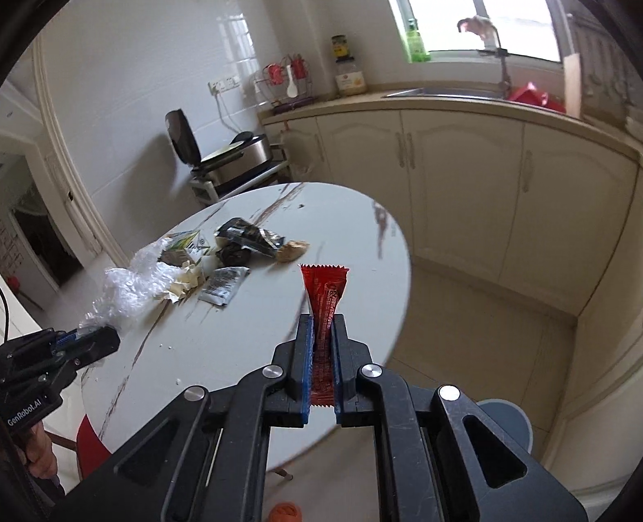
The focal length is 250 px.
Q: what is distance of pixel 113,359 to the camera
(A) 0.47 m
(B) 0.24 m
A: B
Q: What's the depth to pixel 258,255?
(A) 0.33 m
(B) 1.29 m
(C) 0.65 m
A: A
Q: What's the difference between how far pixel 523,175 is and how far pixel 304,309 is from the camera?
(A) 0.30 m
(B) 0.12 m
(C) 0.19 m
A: A
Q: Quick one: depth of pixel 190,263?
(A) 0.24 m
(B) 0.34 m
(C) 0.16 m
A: B
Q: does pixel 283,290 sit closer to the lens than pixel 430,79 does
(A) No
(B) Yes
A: B
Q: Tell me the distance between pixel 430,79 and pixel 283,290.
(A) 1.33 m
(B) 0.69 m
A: A
